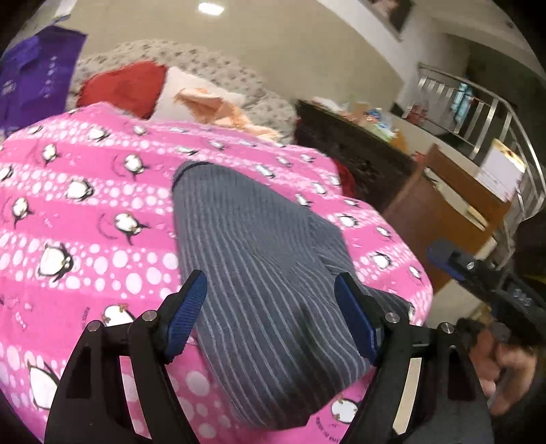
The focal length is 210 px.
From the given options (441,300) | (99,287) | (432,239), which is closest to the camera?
(99,287)

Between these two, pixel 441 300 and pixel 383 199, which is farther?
pixel 441 300

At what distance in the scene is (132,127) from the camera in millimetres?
360

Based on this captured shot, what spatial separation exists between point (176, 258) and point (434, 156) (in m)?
0.86

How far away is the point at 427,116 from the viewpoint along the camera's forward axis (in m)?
1.57

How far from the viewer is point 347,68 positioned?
1.25m

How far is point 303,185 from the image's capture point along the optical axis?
0.54 m

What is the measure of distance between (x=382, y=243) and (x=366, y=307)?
1.511 feet

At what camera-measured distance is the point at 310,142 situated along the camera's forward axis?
124.9 centimetres

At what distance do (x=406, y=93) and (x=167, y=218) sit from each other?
8.203 ft

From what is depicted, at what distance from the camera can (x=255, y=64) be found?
3.447 ft

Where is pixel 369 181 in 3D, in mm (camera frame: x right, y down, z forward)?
(470, -201, 906)

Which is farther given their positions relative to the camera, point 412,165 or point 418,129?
point 418,129

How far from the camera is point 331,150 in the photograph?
110.5 centimetres

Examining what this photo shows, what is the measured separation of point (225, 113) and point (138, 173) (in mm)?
577

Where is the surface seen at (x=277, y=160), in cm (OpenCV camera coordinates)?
(2.0, -17.7, 56.6)

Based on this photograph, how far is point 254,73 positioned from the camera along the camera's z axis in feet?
2.96
